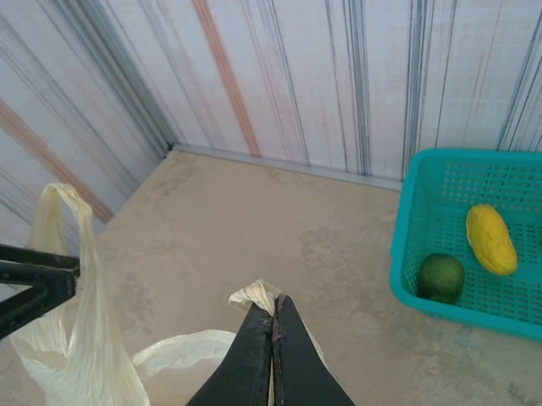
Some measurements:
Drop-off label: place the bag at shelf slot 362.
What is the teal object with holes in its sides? A plastic basket
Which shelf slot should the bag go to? Slot 362
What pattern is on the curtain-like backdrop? It has stripes in orange and bluish gray on a pale background.
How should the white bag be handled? Grip it gently by its handles so the thin material doesn't tear.
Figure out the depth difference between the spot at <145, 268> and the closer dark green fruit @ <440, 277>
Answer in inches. Something like 8.7 inches.
